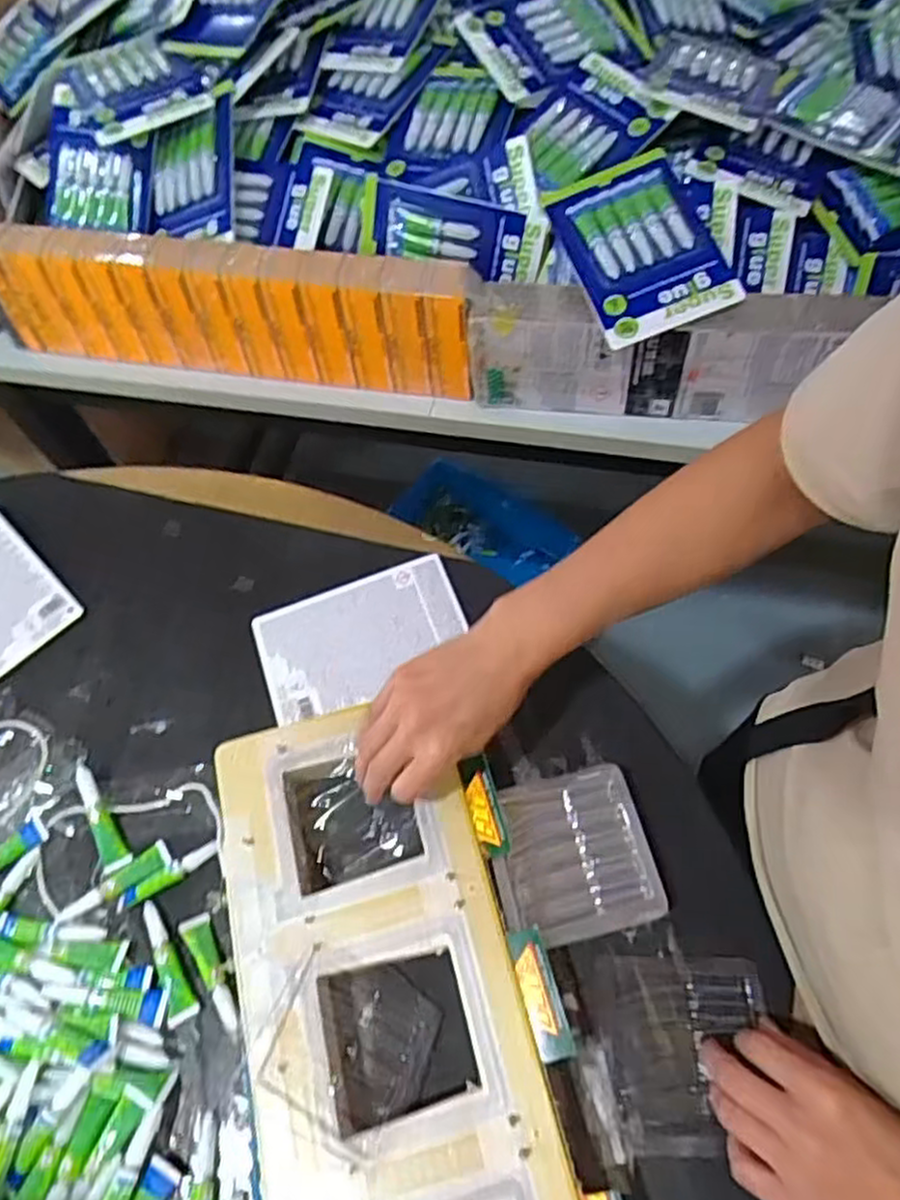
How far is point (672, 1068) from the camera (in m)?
0.450
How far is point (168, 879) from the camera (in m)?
0.532
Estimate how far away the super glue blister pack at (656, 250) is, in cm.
63.4
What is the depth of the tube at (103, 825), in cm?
56.0
